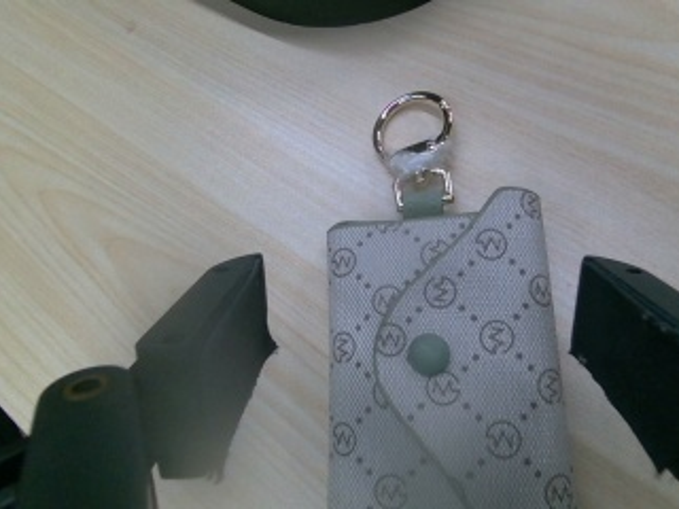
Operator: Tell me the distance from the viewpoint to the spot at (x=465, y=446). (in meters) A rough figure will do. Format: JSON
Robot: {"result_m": 0.11}
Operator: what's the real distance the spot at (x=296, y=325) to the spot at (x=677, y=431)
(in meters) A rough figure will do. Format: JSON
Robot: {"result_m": 0.11}
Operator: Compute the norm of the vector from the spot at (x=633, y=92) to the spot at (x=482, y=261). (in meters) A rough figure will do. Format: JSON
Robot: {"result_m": 0.08}
